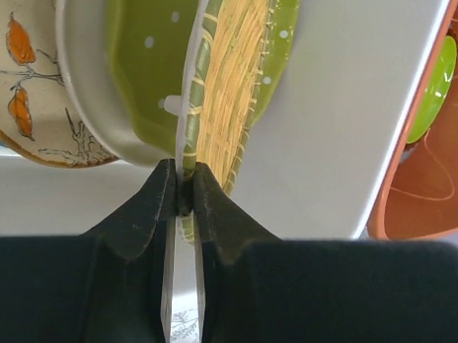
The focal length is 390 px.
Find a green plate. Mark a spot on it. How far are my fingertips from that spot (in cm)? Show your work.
Where the fingertips would meet: at (184, 169), depth ≈ 14.9 cm
Green plate: at (435, 94), depth ≈ 52.8 cm
Forward = object depth - fingertip depth = 52.8 - 14.9 = 37.9 cm
Right of the fingertips ≈ 34.3 cm
Down from the fingertips ≈ -5.8 cm
Straight-line distance = sqrt(forward^2 + right^2 + down^2) = sqrt(37.9^2 + 34.3^2 + (-5.8)^2) = 51.4 cm
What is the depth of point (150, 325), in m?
0.071
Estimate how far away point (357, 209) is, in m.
0.280
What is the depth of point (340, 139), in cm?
28.7
